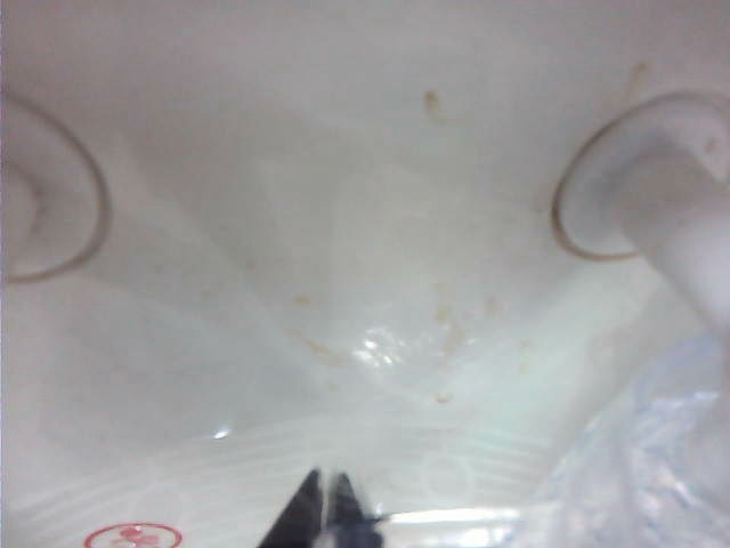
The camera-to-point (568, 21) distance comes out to 68 mm.
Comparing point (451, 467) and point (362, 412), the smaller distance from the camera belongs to point (362, 412).
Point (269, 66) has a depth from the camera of 65 mm.
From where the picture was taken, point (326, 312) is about 96 mm away.
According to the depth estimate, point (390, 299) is 97 mm from the camera.
